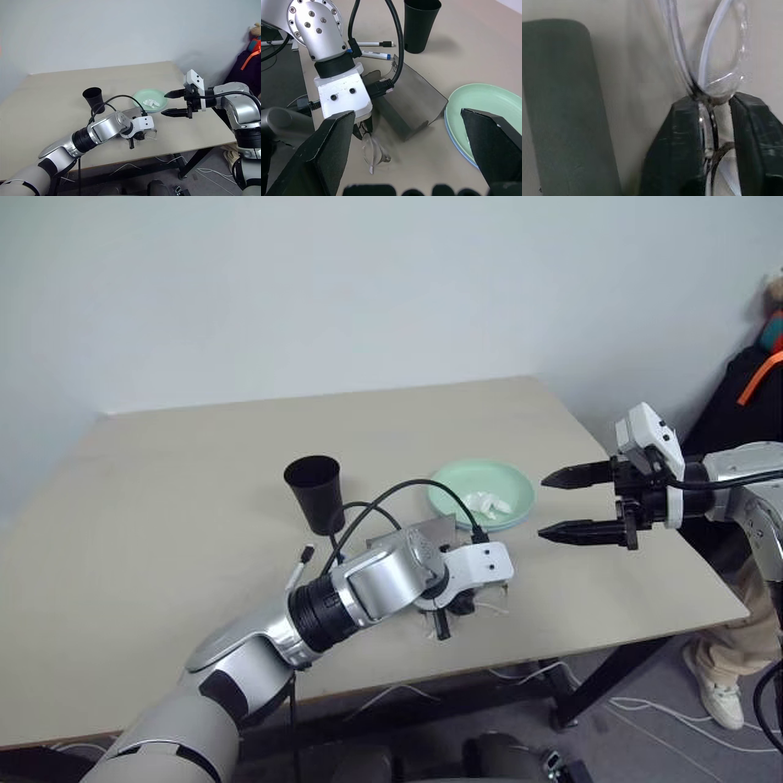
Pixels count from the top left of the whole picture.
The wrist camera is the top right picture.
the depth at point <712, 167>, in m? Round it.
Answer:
approx. 0.10m
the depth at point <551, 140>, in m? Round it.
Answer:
approx. 0.10m
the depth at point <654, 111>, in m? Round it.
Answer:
approx. 0.11m
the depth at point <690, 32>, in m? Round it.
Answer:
approx. 0.11m
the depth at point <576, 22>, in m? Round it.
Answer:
approx. 0.11m
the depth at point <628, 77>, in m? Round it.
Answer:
approx. 0.12m
